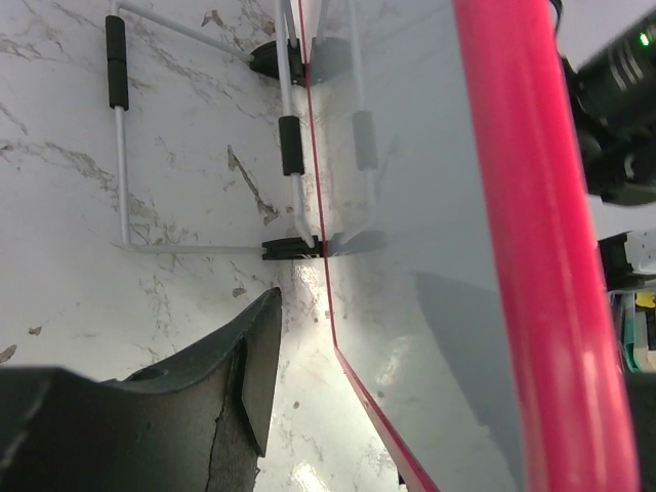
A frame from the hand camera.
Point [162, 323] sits 23.6 cm from the camera.
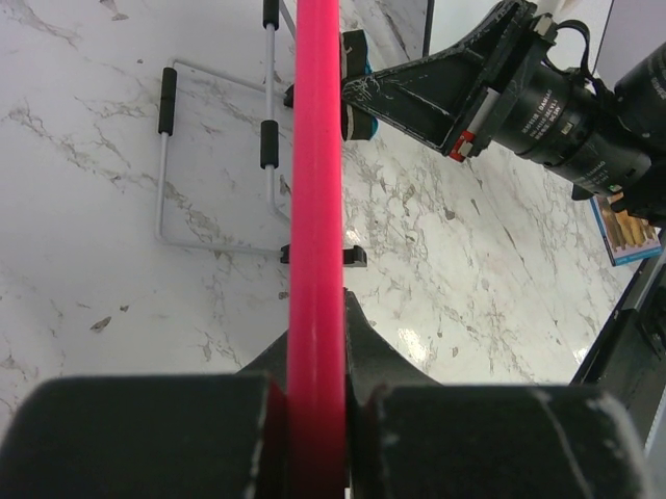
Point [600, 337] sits 56.0 cm from the camera.
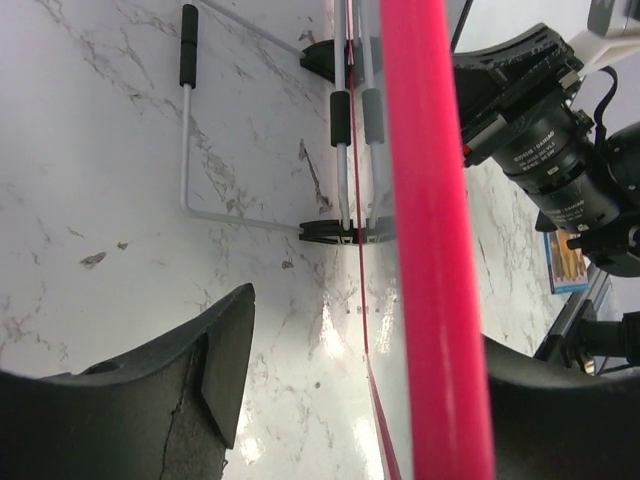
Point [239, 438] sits 25.0 cm from the camera.
